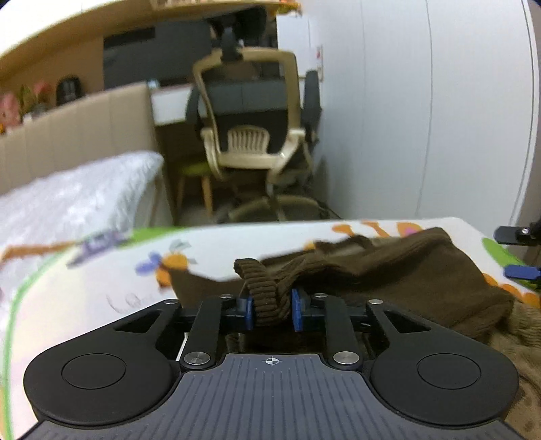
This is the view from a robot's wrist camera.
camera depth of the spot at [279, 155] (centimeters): 104.4
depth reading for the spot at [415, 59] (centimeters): 65.1
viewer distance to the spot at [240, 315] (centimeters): 9.5
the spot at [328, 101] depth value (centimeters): 129.3
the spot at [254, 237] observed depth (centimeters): 32.8
